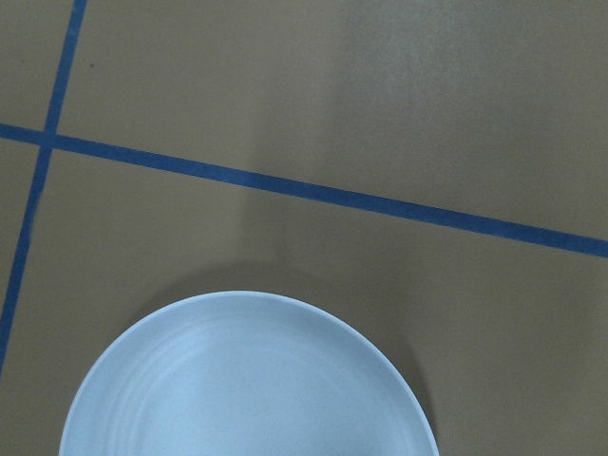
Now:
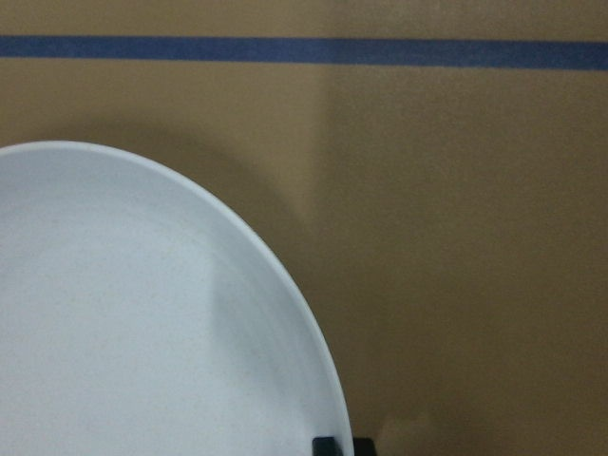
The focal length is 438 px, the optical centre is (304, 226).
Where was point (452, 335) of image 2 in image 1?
[447, 394]
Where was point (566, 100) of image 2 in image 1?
[530, 258]
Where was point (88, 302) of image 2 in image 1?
[210, 349]
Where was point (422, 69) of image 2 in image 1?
[446, 226]
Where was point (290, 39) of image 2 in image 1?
[364, 193]
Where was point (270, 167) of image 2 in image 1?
[341, 273]
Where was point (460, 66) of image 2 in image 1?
[469, 228]
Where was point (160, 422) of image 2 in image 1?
[252, 434]
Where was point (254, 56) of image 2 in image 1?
[339, 200]
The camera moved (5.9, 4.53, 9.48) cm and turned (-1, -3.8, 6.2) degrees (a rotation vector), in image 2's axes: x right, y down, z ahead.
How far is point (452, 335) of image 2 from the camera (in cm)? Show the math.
Match in image 1: (447, 394)
Lens distortion: small
Corrected for the turn = (447, 394) rotated by (1, 3.8, -6.2) degrees = (496, 371)
Shift in x = 496 - 452 = 44 px
Pixels from centre = 496 - 304 = 192 px
Depth = (focal length * move right - pixels from centre * move ahead) / shift = (438 * 5.9 - 192 * 9.48) / 44 = (2584.2 - 1820.16) / 44 = 764.04 / 44 = 17.4 cm
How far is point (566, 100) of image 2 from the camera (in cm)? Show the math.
Match in image 1: (530, 258)
Lens distortion: small
Corrected for the turn = (530, 258) rotated by (1, 3.8, -6.2) degrees = (570, 224)
Shift in y = 224 - 100 = 124 px
Pixels from centre = 224 - 226 = -2 px
Depth = (focal length * move down - pixels from centre * move ahead) / shift = (438 * 4.53 - (-2) * 9.48) / 124 = (1984.14 - (-18.96)) / 124 = 2003.1 / 124 = 16.2 cm
